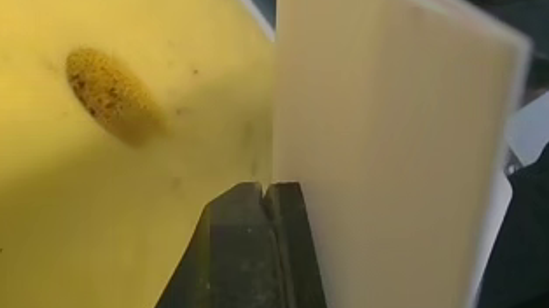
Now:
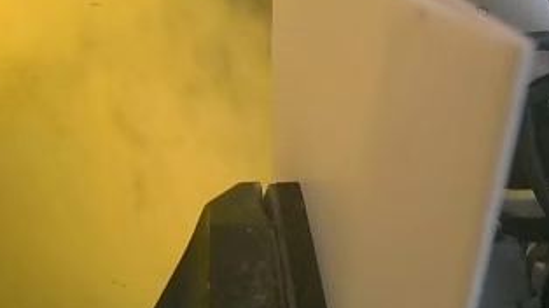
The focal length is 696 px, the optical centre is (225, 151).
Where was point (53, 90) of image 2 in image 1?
[106, 303]
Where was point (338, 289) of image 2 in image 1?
on the gripper
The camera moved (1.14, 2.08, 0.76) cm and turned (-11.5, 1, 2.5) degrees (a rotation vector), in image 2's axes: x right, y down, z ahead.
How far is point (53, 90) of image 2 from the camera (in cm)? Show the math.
Same point in image 1: (106, 303)
Lens distortion: small
Corrected for the turn = (106, 303) rotated by (11.5, -1, -2.5) degrees = (100, 166)
Disparity in y = 166 - 90 = 76 px
Pixels from centre = 166 - 151 = 15 px
Depth = (focal length * move down - pixels from centre * move ahead) / disparity = (696 * 2.08 - 15 * 0.76) / 76 = (1447.68 - 11.4) / 76 = 1436.28 / 76 = 18.9 cm
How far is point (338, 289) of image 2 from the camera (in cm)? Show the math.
Same point in image 1: it moves with the camera, so can't triangulate
Depth by eye ~ 6.3 cm
